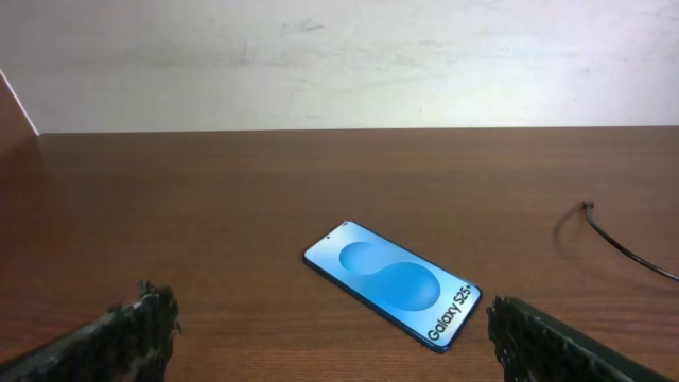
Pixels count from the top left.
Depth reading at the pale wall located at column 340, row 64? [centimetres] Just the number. 56.0
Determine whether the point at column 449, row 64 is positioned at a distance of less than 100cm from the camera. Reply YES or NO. YES
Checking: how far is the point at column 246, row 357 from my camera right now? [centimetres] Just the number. 26.3
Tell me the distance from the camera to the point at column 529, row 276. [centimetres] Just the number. 32.6
